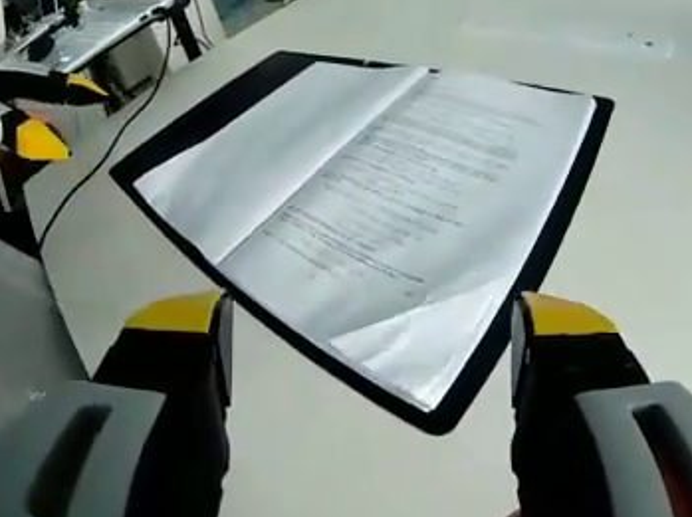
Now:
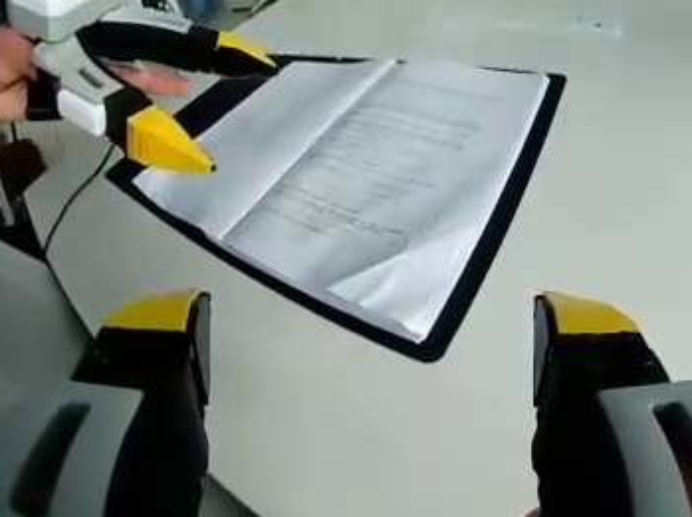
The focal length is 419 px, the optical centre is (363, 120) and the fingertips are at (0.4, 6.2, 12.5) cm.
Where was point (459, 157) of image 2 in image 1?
[491, 191]
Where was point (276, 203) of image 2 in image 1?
[281, 229]
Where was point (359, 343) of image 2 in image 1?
[363, 404]
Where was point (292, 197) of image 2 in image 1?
[299, 224]
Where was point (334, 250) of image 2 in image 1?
[341, 294]
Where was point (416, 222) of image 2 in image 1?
[438, 269]
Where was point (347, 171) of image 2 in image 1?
[365, 198]
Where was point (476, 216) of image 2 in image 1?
[507, 267]
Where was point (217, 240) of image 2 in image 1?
[214, 264]
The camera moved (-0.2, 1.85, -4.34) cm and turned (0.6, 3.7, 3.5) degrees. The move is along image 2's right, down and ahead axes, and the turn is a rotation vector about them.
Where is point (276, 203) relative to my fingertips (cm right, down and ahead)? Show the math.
Same point in image 1: (281, 229)
Lens distortion: small
With the camera's turn undone = (281, 229) rotated by (-0.6, -3.7, -3.5) degrees = (259, 241)
Shift in y = 241 - 203 = 38 px
Pixels from centre = 241 - 120 = 121 px
Depth = (focal length * move down - pixels from centre * move ahead) / shift = (419 * 1.85 - 121 * (-4.34)) / 38 = (775.15 - (-525.14)) / 38 = 1300.29 / 38 = 34.2 cm
Right of the camera ≈ -7.3 cm
Down from the camera ≈ 7.0 cm
From the fingertips = (right, down, depth) - fingertips = (-7.3, 7.0, 34.2) - (0.4, 6.2, 12.5) = (-7.7, 0.8, 21.7) cm
Would the fingertips close on that exact spot? no
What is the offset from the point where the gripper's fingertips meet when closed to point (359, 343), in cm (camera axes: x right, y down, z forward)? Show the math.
Same point in image 1: (363, 404)
Lens distortion: too large to triangulate
Depth by eye ≈ 22.7 cm
Right of the camera ≈ -0.2 cm
Down from the camera ≈ 13.5 cm
From the fingertips = (right, down, depth) - fingertips = (-0.2, 13.5, 22.7) - (0.4, 6.2, 12.5) = (-0.6, 7.3, 10.2) cm
Would the fingertips close on that exact spot? no
